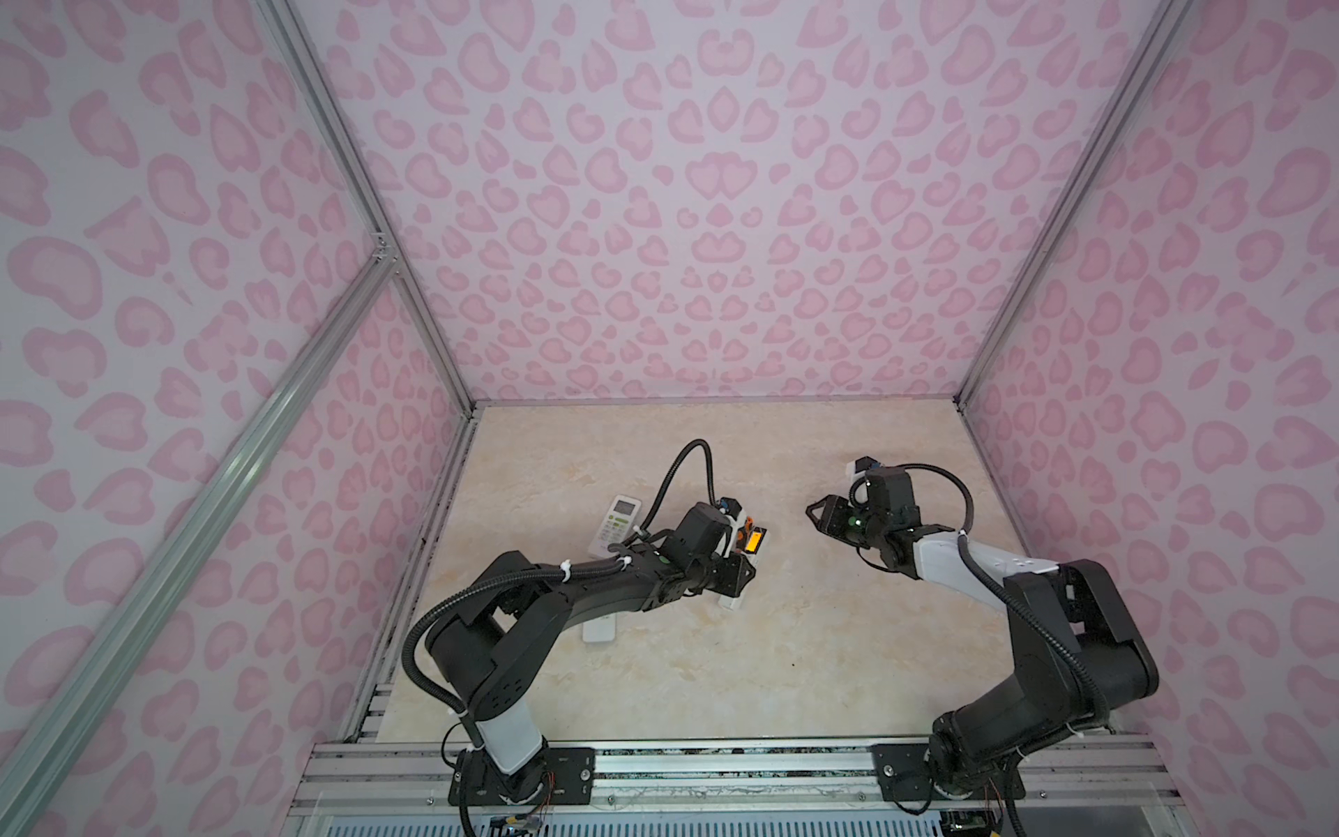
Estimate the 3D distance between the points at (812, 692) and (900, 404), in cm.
70.9
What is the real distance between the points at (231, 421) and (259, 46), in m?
0.489
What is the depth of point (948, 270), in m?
1.020
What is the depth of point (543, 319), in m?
1.087
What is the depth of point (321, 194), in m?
0.799
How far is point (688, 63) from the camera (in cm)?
77.2
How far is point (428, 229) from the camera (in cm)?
93.5
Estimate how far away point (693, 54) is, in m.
0.763
